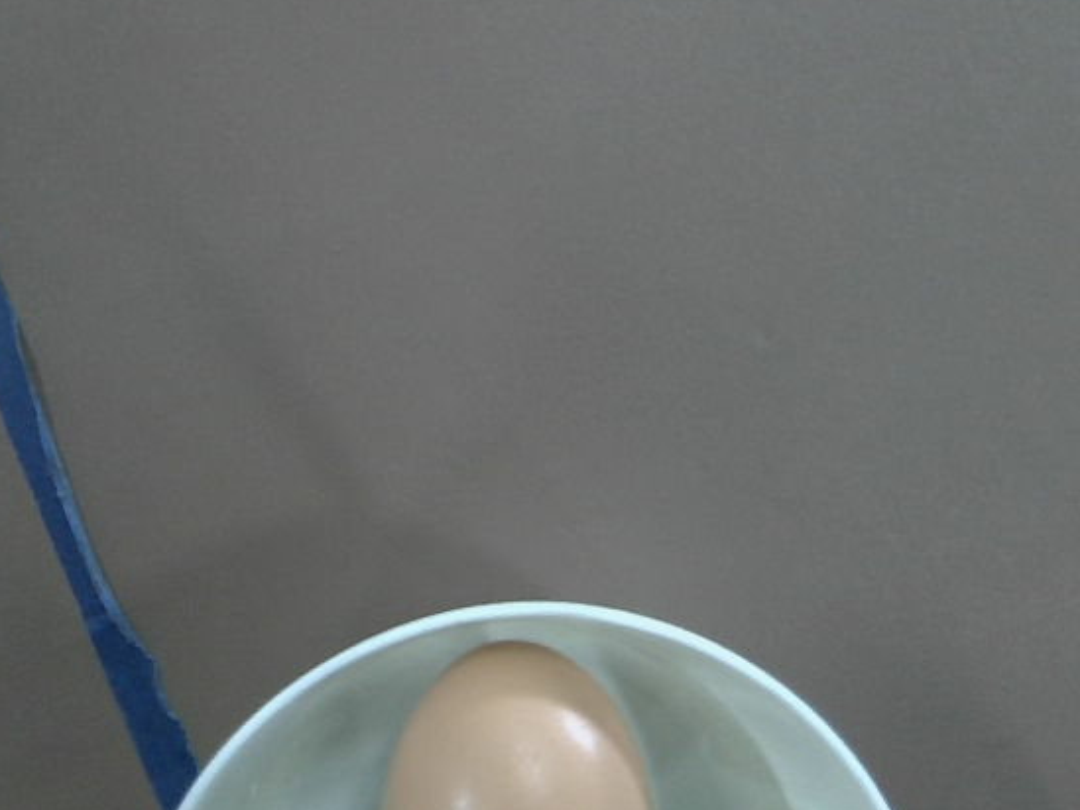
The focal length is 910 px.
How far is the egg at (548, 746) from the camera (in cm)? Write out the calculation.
Real span ≈ 4.1 cm
Opposite edges: (398, 746), (636, 746)
Span in pixels = 636 − 398 = 238 px
Depth = focal length × real span ÷ span in pixels = 910 × 4.1 ÷ 238 = 15.7 cm
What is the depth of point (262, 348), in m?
0.184
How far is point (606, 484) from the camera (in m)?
0.185
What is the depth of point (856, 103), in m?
0.188
